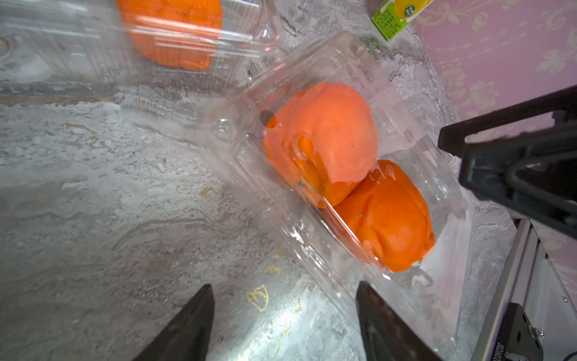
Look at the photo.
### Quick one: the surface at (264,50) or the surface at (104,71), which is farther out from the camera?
surface at (264,50)

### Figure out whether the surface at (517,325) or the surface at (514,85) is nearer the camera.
surface at (517,325)

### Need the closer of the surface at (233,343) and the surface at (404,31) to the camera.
surface at (233,343)

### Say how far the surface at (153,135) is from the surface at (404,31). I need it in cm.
43.3

